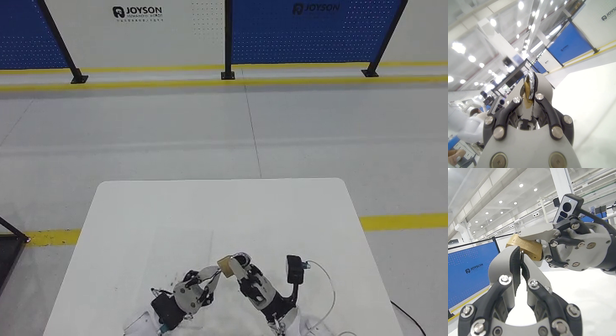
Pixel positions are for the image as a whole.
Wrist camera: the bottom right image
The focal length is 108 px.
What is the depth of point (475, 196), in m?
6.961
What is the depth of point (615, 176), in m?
5.534
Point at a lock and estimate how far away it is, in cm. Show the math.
Position in the image: (525, 246)
Opposite edges: (510, 238), (542, 254)
Span in the image = sqrt((542 - 510)^2 + (254 - 238)^2) = 36 px
Actual span ≈ 5.2 cm
Distance = focal length * actual span / span in the image = 108 * 5.2 / 36 = 15.6 cm
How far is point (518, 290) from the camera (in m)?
0.588
